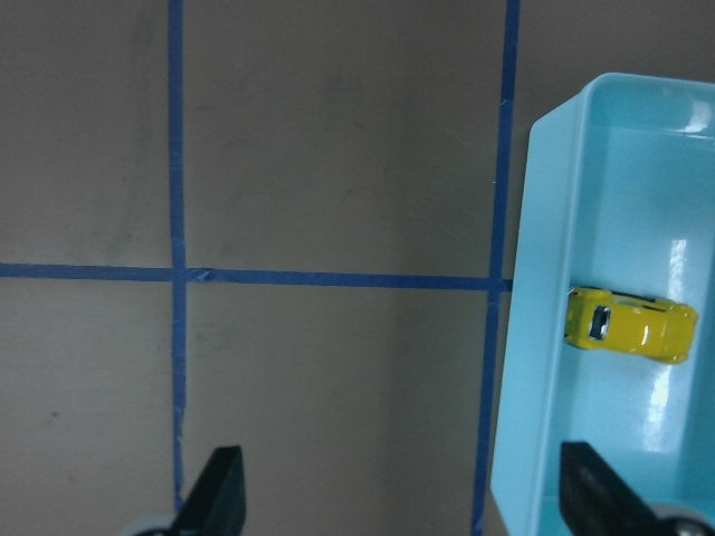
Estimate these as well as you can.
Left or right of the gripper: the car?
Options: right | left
right
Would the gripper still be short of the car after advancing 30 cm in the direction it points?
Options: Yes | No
No
